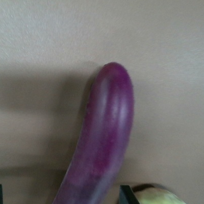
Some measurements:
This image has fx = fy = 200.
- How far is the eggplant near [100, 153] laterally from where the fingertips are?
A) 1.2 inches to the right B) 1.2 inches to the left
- A
